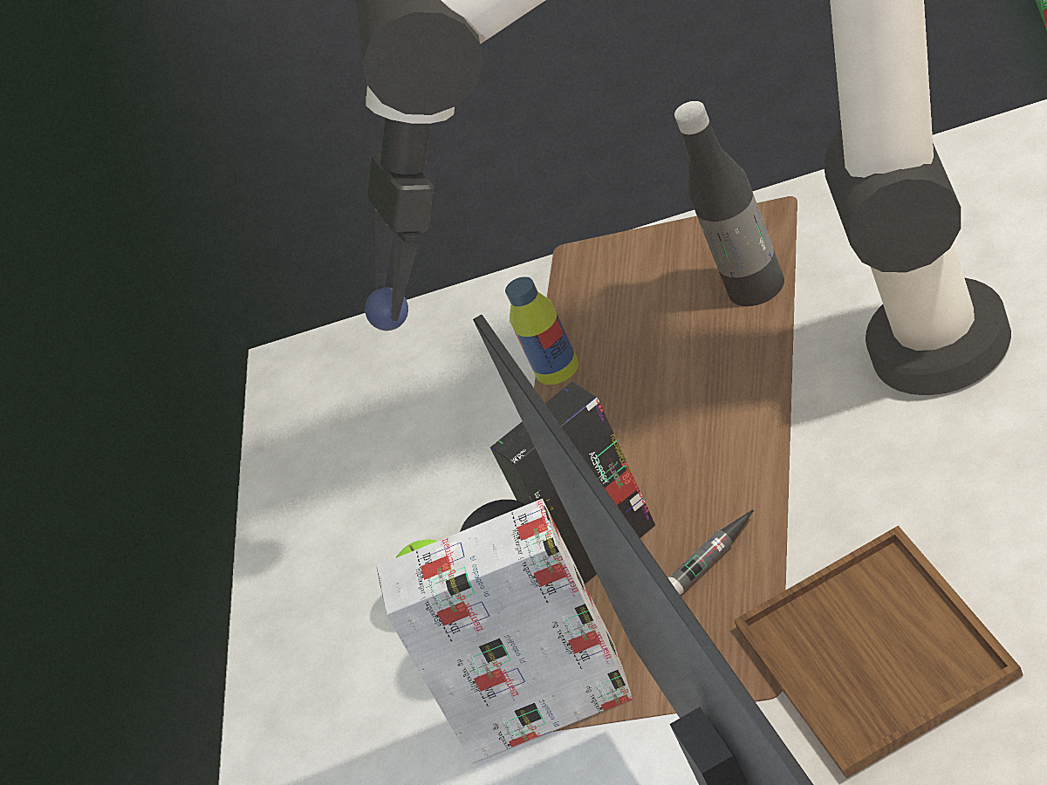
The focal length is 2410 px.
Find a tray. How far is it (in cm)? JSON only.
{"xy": [876, 651], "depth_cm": 205.9}
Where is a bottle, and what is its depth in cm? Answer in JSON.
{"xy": [540, 332], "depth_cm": 242.5}
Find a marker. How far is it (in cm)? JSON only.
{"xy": [707, 555], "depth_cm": 219.4}
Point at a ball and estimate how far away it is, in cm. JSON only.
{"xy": [383, 310], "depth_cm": 218.9}
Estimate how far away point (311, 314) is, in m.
4.022
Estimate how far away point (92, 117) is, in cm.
476.1
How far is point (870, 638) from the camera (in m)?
2.072
